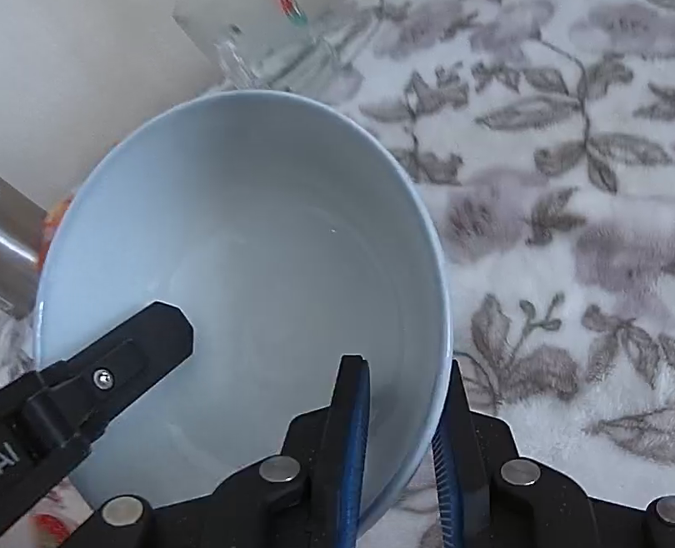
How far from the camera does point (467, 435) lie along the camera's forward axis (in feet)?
0.285

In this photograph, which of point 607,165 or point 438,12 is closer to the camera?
point 607,165

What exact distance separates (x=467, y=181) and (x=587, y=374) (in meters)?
0.124

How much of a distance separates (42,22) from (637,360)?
1.923 feet

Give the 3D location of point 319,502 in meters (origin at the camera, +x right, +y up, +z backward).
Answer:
(-0.003, -0.036, -0.075)

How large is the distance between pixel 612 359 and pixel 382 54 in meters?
0.279

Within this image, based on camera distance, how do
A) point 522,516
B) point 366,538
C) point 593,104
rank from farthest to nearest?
1. point 593,104
2. point 366,538
3. point 522,516

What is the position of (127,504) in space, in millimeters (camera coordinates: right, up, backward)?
(-34, -36, -70)

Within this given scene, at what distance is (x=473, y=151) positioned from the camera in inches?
10.56

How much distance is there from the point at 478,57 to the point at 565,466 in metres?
0.254

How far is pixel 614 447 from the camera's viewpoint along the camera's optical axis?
0.165m

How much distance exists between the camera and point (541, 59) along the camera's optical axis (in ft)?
0.899

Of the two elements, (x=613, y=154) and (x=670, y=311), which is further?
(x=613, y=154)

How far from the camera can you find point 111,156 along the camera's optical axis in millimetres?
131

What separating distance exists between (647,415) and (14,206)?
0.567 m

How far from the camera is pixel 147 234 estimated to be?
0.146 m

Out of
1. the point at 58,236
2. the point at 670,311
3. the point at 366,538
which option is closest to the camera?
the point at 58,236

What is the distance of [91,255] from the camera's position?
13.8 centimetres

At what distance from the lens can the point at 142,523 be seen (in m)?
0.067

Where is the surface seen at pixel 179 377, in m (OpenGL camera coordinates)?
(-0.048, -0.032, -0.148)

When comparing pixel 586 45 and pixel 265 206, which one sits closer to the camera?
pixel 265 206

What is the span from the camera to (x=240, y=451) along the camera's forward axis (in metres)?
0.139
